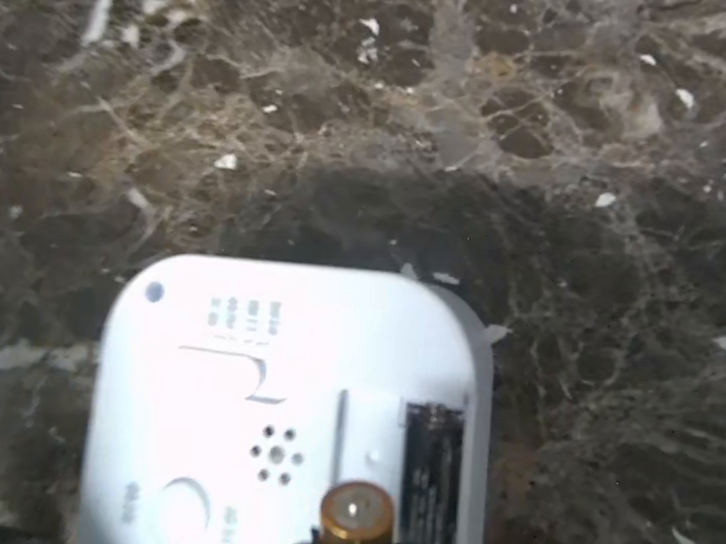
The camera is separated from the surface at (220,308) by 12.8 cm.
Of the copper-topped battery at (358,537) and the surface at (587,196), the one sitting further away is the surface at (587,196).
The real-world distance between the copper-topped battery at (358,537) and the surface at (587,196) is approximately 10.0 cm.
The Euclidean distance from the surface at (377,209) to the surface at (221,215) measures 4.4 cm.
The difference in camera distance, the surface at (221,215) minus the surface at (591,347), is 2.5 cm.
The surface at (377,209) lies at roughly 17.0 cm from the camera.
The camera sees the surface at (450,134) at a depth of 16.6 cm.
